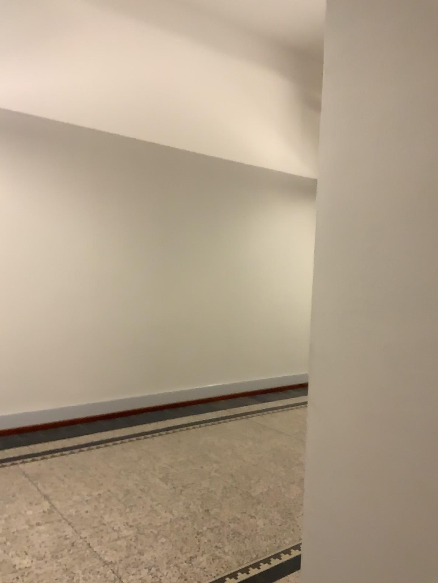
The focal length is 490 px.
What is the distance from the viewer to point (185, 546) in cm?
278

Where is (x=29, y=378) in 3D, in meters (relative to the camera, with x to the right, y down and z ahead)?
(-1.80, 0.89, 4.68)

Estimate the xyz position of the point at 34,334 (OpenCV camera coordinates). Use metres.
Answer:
(-1.76, 0.48, 4.69)

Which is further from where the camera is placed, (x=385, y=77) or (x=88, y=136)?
(x=88, y=136)

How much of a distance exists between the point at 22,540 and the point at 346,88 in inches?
112

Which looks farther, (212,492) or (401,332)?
(212,492)

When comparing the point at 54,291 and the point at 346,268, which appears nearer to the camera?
the point at 346,268

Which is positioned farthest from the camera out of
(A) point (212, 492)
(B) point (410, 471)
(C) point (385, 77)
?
(A) point (212, 492)

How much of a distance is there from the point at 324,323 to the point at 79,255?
3.55 meters

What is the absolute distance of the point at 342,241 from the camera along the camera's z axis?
1819 millimetres

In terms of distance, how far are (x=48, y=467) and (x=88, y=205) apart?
2.53 m

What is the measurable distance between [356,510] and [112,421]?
3594 mm

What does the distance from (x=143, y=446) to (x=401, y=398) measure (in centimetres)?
313

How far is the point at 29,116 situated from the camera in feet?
15.0

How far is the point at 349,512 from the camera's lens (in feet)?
5.79

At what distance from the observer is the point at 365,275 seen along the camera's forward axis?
1.74m

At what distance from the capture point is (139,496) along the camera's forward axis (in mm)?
3338

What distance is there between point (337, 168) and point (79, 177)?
365 centimetres

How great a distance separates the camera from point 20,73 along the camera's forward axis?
177 inches

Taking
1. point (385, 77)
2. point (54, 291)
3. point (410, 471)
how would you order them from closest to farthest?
1. point (410, 471)
2. point (385, 77)
3. point (54, 291)

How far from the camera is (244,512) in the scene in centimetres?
319

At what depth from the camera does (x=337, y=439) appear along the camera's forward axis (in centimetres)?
181

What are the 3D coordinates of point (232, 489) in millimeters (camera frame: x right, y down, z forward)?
(104, 1467, 3512)
